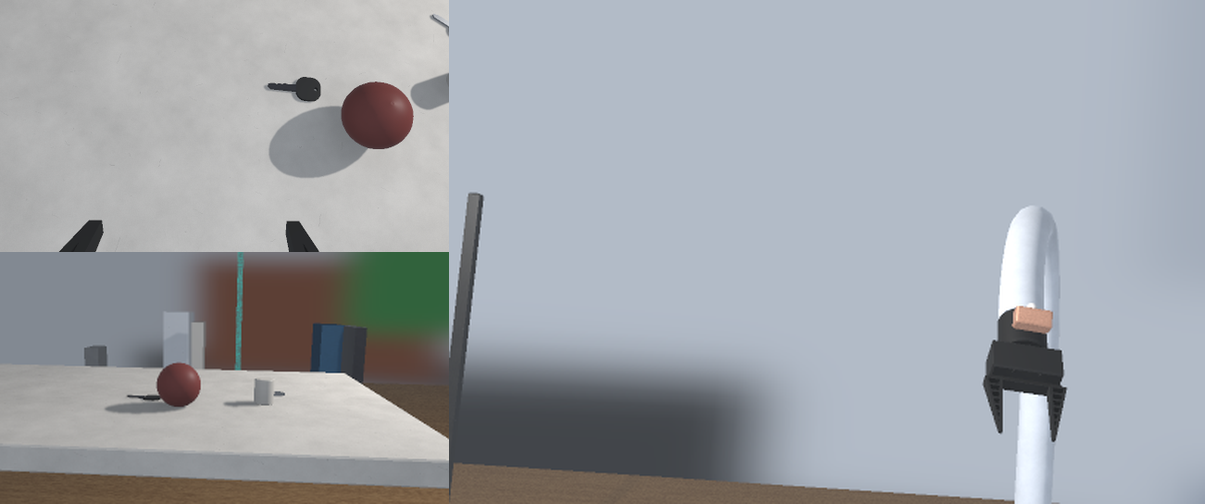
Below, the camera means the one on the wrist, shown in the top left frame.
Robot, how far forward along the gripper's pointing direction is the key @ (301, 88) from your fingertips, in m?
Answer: 0.26 m.
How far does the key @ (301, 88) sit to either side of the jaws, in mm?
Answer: 90 mm to the right.
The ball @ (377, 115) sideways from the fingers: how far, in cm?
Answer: 14 cm to the right.
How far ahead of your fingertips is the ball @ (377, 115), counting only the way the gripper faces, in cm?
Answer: 19 cm.
